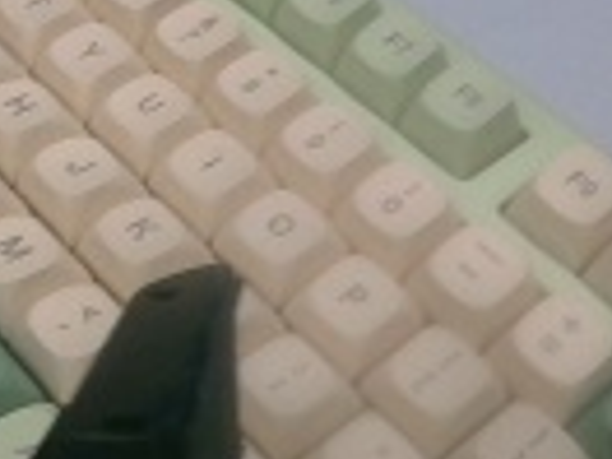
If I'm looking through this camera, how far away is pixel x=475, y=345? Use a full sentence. The z-distance from the camera to pixel x=475, y=345 is 164 millimeters.
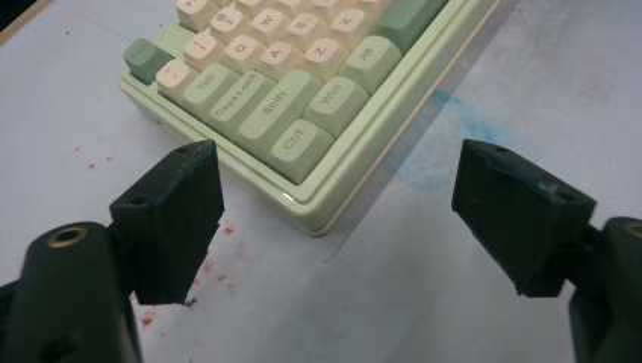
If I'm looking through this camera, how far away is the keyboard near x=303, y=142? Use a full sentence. The z-distance from the camera to the keyboard near x=303, y=142 is 121 millimeters.
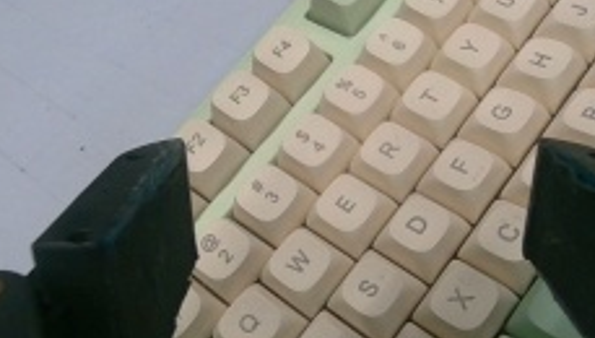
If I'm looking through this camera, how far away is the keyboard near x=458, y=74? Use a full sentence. The z-distance from the camera to the keyboard near x=458, y=74 is 154 millimeters.
